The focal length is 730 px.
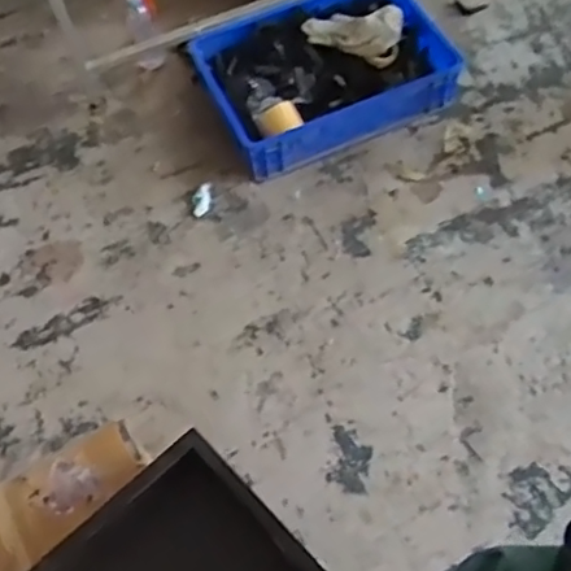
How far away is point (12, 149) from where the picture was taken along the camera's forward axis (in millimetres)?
1971

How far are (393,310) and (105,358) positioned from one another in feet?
2.17

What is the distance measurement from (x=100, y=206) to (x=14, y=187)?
0.743ft

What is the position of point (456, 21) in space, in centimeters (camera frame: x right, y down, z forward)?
(49.5, -76.6, 213.8)

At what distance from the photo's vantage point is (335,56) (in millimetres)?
1920

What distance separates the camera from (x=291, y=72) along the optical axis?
6.048 ft

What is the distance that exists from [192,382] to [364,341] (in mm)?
394

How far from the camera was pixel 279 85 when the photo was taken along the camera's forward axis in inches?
73.16

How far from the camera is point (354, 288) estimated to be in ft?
5.57

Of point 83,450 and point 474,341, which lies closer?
point 83,450

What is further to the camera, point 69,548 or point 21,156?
point 21,156

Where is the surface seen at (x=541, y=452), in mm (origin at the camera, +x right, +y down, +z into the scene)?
(526, 342, 1488)

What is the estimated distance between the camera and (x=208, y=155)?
2.01m

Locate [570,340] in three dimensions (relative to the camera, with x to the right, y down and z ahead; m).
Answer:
(0.633, 0.123, 1.617)

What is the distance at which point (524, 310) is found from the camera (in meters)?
1.65

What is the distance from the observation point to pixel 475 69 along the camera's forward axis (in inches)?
78.08

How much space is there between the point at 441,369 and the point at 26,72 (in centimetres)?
145.6

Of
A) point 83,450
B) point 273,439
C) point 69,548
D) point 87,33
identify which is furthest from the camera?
point 87,33

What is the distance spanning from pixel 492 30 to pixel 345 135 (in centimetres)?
57.3

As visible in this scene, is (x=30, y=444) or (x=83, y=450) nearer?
(x=83, y=450)

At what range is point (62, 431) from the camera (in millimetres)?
1586

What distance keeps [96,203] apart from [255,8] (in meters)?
0.68

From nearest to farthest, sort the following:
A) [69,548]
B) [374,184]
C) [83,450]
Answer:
[69,548]
[83,450]
[374,184]
